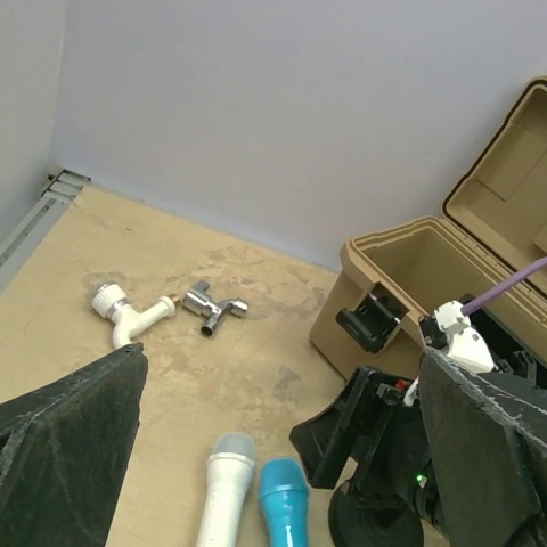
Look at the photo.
> How far ahead, along the approach direction, is the black round-base stand located at 353,519 from the gripper fingers?
6.9 cm.
> Give the distance from the end effector fingertips to the blue microphone located at 283,489.
36.2 cm.
> Looking at the image, does the black round-base stand located at 353,519 sit to the right of the end effector?
Yep.
